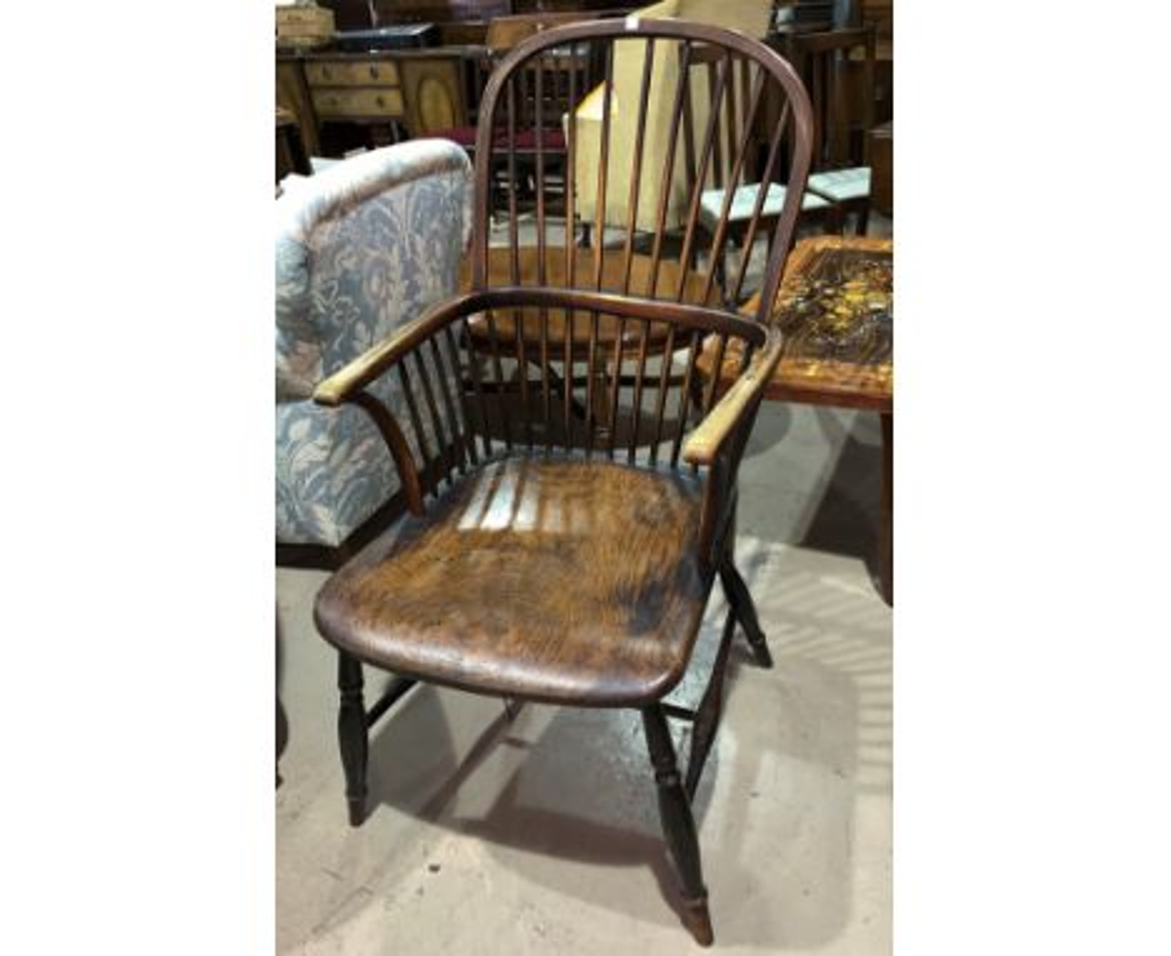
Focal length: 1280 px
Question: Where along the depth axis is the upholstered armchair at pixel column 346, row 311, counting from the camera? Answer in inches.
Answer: Estimated at 80 in.

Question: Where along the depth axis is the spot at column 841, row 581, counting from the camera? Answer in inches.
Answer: Estimated at 89 in.

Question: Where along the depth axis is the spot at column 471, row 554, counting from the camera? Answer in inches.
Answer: Estimated at 65 in.

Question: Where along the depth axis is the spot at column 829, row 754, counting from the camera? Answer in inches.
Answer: Estimated at 75 in.

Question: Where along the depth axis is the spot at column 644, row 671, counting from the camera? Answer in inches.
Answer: Estimated at 57 in.

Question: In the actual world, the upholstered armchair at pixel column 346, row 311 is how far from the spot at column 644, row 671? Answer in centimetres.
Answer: Approximately 89 cm.

